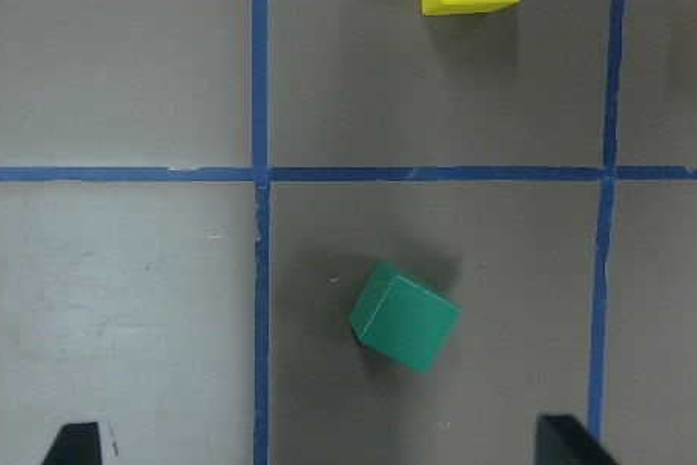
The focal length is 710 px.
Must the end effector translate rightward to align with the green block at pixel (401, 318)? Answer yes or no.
Yes
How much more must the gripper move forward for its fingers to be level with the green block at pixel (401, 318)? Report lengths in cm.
28.4 centimeters
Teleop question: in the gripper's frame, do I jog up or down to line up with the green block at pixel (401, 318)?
Down
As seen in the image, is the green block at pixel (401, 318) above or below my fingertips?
Above
